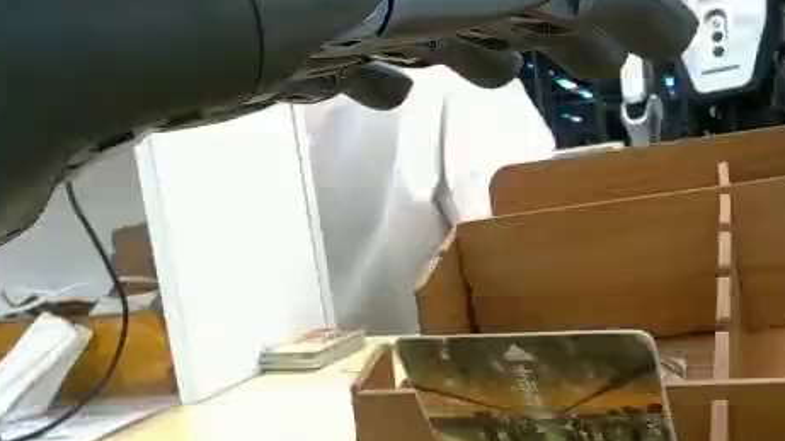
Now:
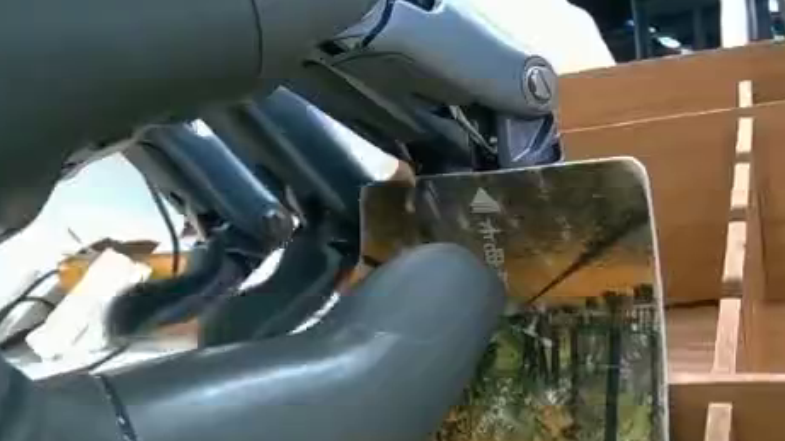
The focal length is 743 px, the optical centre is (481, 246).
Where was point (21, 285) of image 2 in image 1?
out of view
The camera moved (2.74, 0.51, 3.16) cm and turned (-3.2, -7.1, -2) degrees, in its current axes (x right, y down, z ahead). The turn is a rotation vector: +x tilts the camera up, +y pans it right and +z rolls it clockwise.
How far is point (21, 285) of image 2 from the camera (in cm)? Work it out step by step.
Same point in image 1: out of view, so can't triangulate
Depth by eye: about 64.3 cm
